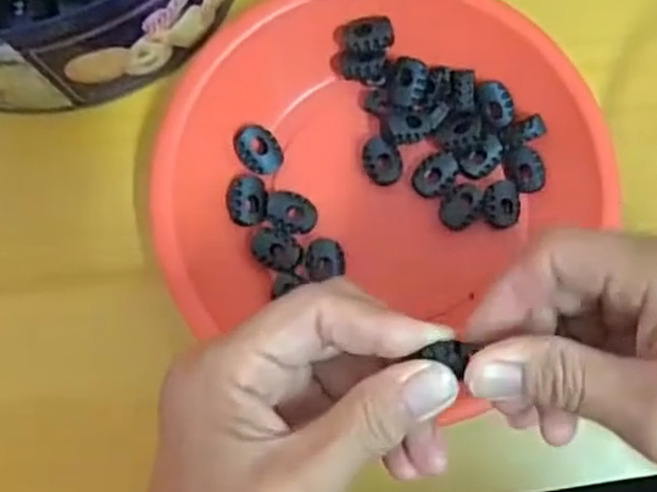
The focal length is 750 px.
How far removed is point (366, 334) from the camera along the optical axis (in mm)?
237

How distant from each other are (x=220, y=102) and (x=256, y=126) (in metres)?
0.018

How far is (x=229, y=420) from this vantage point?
231mm

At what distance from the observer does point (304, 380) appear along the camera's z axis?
258mm

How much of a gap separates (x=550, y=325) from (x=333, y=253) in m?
0.118

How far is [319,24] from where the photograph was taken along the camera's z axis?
1.145 feet

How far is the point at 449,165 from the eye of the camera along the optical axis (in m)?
0.343

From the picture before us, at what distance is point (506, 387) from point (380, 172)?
0.470 feet

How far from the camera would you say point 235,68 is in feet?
1.123

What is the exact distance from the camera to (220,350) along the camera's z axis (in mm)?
236

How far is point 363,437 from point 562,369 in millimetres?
65

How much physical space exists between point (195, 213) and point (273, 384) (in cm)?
11.6

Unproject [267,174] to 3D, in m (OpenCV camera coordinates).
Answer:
(-0.024, -0.031, 0.348)

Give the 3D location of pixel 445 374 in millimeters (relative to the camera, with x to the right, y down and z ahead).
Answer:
(38, 42, 236)

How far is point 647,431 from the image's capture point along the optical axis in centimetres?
20.5

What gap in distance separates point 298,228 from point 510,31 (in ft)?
0.431

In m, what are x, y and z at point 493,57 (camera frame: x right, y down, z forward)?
(0.077, -0.087, 0.341)

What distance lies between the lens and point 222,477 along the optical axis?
22.6cm
